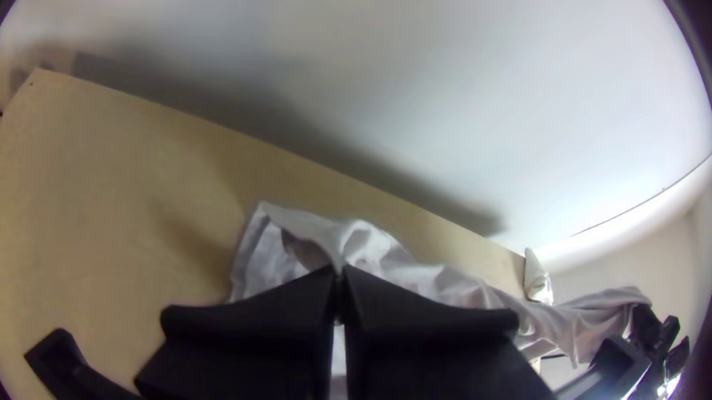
The depth of the surface at (305,12) is 0.219 m.
The straight-line distance between the surface at (305,12) and the surface at (528,129) is 0.380 m.
The camera is separated from the surface at (394,294) by 0.065 m.
Depth comparison of the surface at (190,125) and the surface at (157,244): the farther is the surface at (190,125).
The depth of the surface at (180,218) is 0.188 m.
Seen from the camera, the surface at (164,233) lies at a depth of 0.176 m.
Along the camera's viewing axis, the surface at (528,129) is 0.328 m out.
